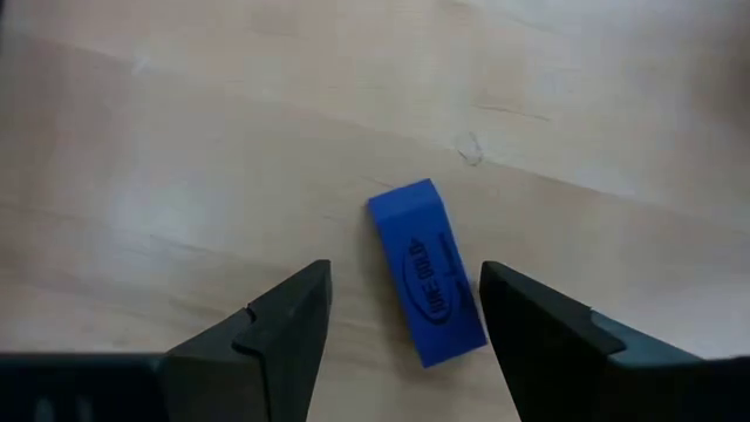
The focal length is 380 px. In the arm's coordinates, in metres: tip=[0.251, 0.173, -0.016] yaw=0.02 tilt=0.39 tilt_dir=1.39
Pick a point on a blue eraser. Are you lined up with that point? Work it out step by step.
Blue eraser: pixel (428, 276)
Where the gripper would land: (412, 280)
Gap right in the image ≈ 0.003 m
Gap up in the image ≈ 0.002 m
Image right, in the arm's axes = (cos(yaw), sin(yaw)) = (cos(0.02), sin(0.02)) = (1.000, 0.020)
Image up, in the arm's axes = (-sin(yaw), cos(yaw)) = (-0.020, 1.000)
Move = gap right × image right + gap up × image up = 0.003 × (1.000, 0.020) + 0.002 × (-0.020, 1.000) = (0.003, 0.002) m
Goal = tip + move = (0.251, 0.173) + (0.003, 0.002) = (0.254, 0.175) m
Length of the move = √(0.003² + 0.002²) = 0.004 m
Lined up (within 0.02 m)? 0.004 < 0.02, so yes
